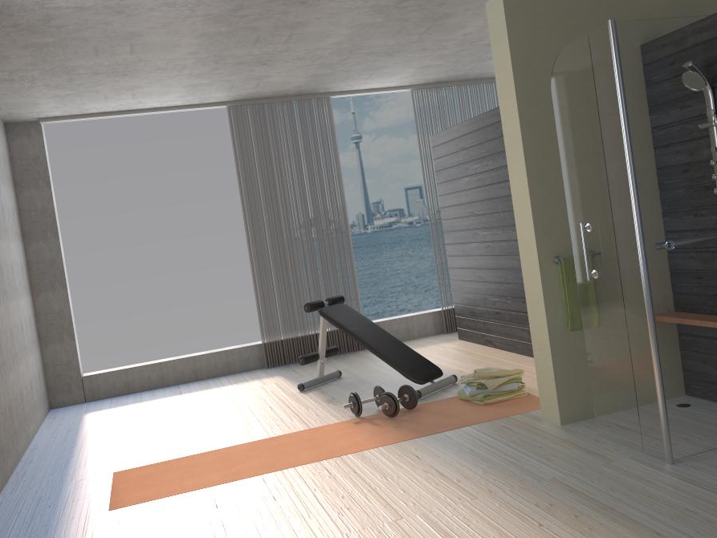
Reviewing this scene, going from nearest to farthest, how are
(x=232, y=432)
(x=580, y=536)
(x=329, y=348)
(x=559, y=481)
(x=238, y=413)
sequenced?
(x=580, y=536), (x=559, y=481), (x=232, y=432), (x=238, y=413), (x=329, y=348)

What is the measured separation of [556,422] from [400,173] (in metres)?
33.1

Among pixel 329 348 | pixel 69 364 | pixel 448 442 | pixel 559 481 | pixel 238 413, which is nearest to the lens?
pixel 559 481

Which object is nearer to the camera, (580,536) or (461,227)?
(580,536)

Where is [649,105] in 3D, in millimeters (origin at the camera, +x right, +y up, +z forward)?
(1346, 757, 3309)

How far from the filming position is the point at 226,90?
21.8ft

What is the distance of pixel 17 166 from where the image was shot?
6.71m

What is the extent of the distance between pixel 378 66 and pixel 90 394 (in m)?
4.20

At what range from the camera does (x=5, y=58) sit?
469 cm

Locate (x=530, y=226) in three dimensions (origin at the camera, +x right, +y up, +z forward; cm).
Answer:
(99, 25, 413)

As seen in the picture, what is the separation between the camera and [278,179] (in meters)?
7.38

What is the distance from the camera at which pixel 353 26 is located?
5185 millimetres

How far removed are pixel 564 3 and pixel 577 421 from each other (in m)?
2.44

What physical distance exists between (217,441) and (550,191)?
108 inches

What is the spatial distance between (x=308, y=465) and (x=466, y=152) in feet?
11.9

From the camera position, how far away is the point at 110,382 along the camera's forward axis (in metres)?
6.98

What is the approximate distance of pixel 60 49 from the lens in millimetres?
4683

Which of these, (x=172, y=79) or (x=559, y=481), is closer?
(x=559, y=481)

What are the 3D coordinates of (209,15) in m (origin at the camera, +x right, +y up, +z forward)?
(-0.94, 1.60, 4.46)

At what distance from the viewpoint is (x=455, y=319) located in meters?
8.07

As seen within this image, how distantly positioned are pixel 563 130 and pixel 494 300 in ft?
9.98

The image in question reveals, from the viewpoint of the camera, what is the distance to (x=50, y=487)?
14.3 ft

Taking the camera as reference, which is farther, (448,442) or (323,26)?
(323,26)
